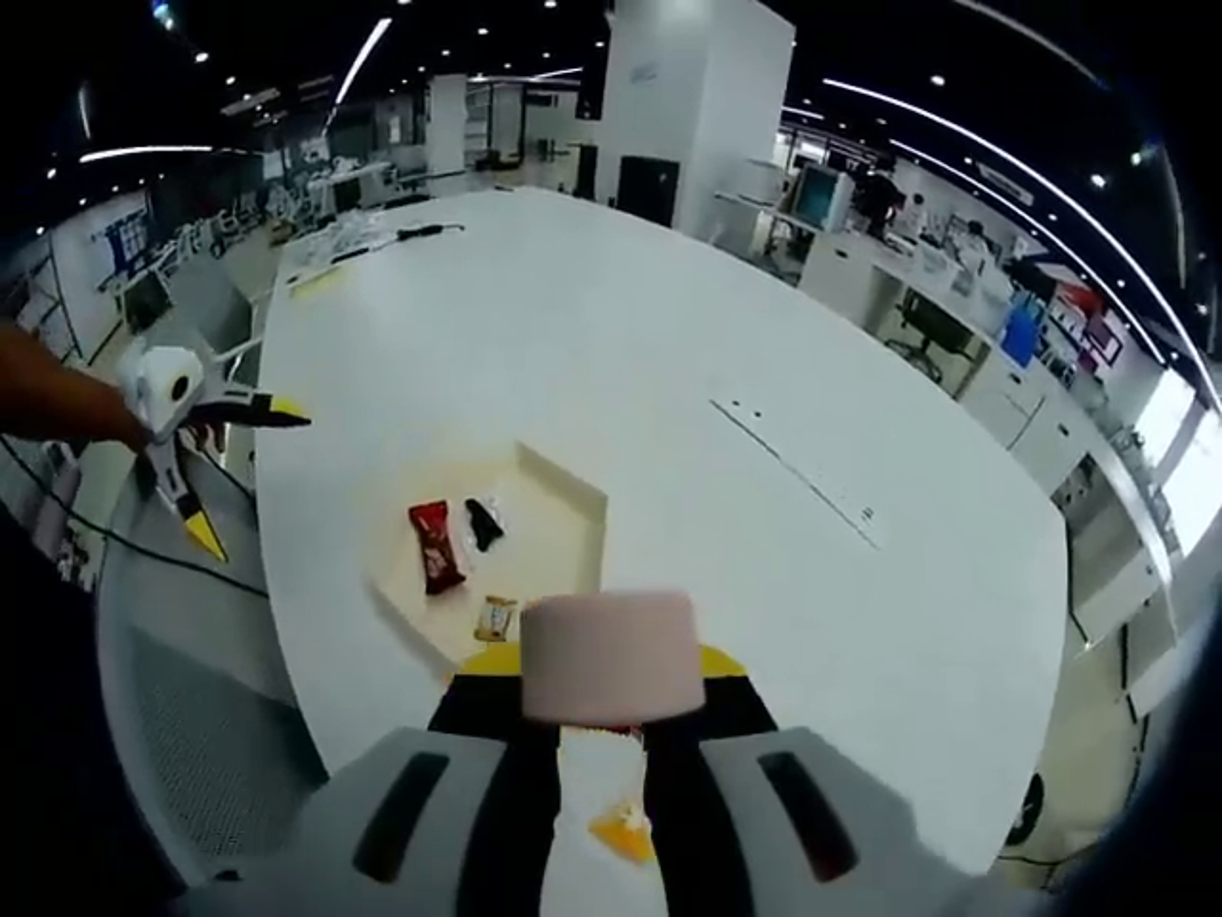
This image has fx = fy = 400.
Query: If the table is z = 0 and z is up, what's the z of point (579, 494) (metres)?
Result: Its height is 0.023 m.
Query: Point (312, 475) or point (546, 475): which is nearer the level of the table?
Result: Point (312, 475) is lower.
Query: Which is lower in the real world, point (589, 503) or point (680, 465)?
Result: Point (680, 465) is lower.
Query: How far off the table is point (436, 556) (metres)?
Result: It's 0.019 m up.
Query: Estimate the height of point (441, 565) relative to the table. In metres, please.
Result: It's 0.019 m up.
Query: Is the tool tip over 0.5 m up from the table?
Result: No.
